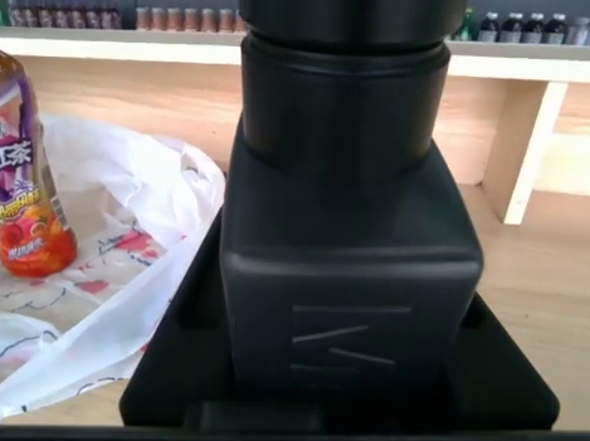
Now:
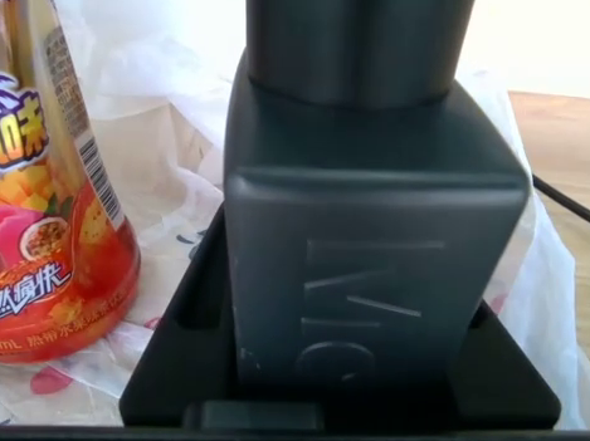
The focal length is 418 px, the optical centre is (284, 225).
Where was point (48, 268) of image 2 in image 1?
[38, 239]
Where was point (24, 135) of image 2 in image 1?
[33, 196]
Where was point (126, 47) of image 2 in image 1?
[86, 161]
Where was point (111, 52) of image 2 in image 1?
[79, 164]
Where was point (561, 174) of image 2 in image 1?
hidden
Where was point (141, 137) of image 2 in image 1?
[90, 199]
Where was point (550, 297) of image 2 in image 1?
[192, 248]
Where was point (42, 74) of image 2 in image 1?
[40, 180]
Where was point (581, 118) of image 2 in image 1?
hidden
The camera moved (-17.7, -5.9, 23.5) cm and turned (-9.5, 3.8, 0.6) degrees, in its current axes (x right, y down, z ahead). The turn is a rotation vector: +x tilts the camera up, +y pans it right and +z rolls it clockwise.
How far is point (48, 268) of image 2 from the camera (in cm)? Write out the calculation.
In image 1: (38, 239)
Lens distortion: small
Corrected for the turn = (38, 239) rotated by (9.5, -3.8, -0.6) degrees = (-3, 171)
Disparity in y = 171 - 268 = -97 px
Pixels from centre = 171 - 225 = -54 px
Depth = (focal length * move down - pixels from centre * move ahead) / disparity = (418 * (-5.9) - (-54) * 23.5) / (-97) = (-2466.2 - (-1269)) / (-97) = -1197.2 / (-97) = 12.3 cm
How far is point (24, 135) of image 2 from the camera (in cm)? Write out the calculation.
In image 1: (33, 196)
Lens distortion: small
Corrected for the turn = (33, 196) rotated by (9.5, -3.8, -0.6) degrees = (-14, 125)
Disparity in x = -14 - 24 = -38 px
Pixels from centre = -14 - 284 = -298 px
Depth = (focal length * move right - pixels from centre * move ahead) / disparity = (418 * (-17.7) - (-298) * 23.5) / (-38) = (-7398.6 - (-7003)) / (-38) = -395.6 / (-38) = 10.4 cm
